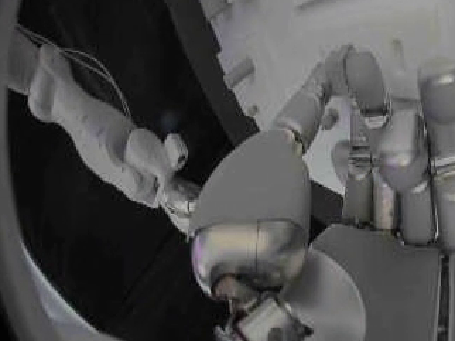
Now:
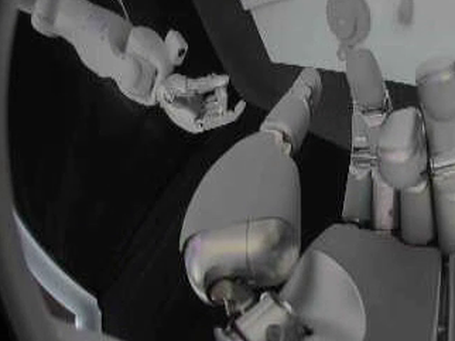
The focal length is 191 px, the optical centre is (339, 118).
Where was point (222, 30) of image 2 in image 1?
[225, 112]
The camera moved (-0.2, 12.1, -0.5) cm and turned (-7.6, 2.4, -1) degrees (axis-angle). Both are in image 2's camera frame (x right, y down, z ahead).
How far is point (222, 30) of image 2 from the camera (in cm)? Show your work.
In image 1: (225, 112)
Lens distortion: too large to triangulate
Depth by eye ≈ 46.8 cm
